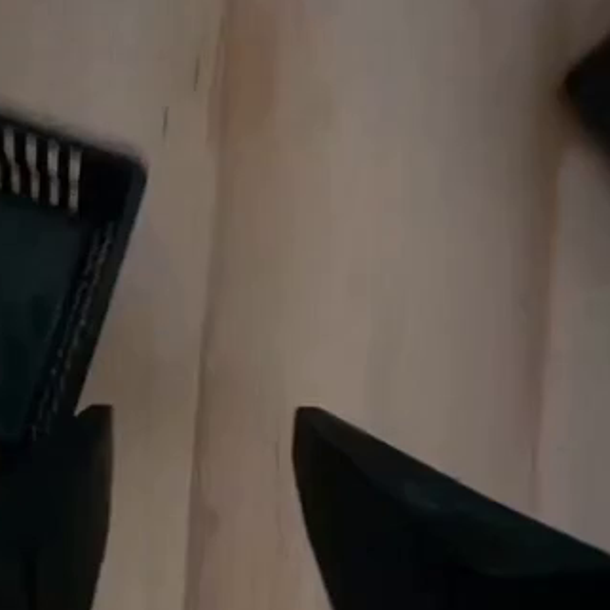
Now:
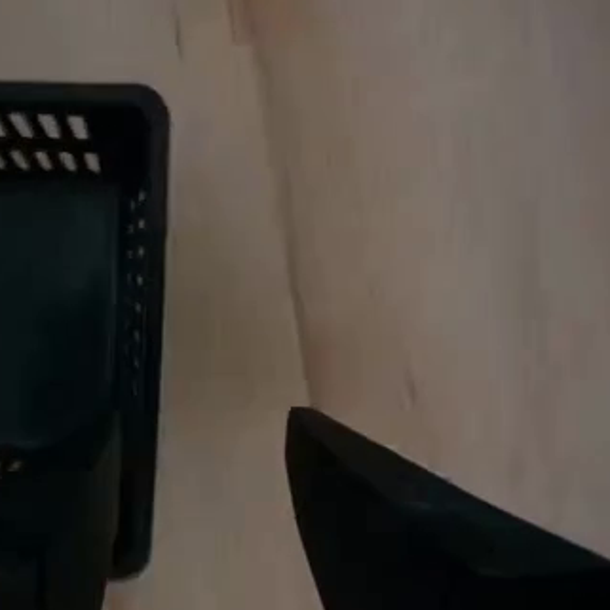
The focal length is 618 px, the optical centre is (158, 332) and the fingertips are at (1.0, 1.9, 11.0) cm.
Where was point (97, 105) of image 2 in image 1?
[99, 153]
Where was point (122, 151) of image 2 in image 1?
[98, 200]
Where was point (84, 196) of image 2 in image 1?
[55, 227]
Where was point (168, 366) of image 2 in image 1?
[92, 373]
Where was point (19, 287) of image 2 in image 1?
out of view
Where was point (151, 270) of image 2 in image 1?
[99, 296]
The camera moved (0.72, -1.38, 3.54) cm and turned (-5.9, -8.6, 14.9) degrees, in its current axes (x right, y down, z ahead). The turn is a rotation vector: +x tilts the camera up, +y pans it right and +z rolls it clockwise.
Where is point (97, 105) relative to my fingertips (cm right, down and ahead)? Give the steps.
Same point in image 1: (99, 153)
Lens distortion: small
Without the rotation = (99, 153) rotated by (5.9, 8.6, -14.9) degrees = (137, 94)
Shift in x = 137 - 97 = 40 px
Pixels from centre = 137 - 158 = -21 px
Depth = (focal length · move right - pixels from centre · move ahead) / shift = (618 · 0.72 - (-21) · 3.54) / 40 = (444.96 - (-74.34)) / 40 = 519.3 / 40 = 13.0 cm
Right of the camera = (x - centre x) · depth / focal length = (97 - 158) · 13.0 / 618 = -1.3 cm
Down from the camera = (y - centre y) · depth / focal length = (105 - 332) · 13.0 / 618 = -4.8 cm
From the fingertips = (right, down, depth) - fingertips = (-1.3, -4.8, 13.0) - (1.0, 1.9, 11.0) = (-2.3, -6.7, 2.0) cm
Between the fingers? no
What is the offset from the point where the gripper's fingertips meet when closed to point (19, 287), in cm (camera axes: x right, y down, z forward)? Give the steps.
Same point in image 1: out of view, so can't triangulate
Estimated depth ≈ 18.6 cm
Right of the camera = (x - centre x) · depth / focal length = (19 - 158) · 18.6 / 618 = -4.2 cm
Down from the camera = (y - centre y) · depth / focal length = (287 - 332) · 18.6 / 618 = -1.4 cm
From the fingertips = (right, down, depth) - fingertips = (-4.2, -1.4, 18.6) - (1.0, 1.9, 11.0) = (-5.2, -3.3, 7.6) cm
Between the fingers? no
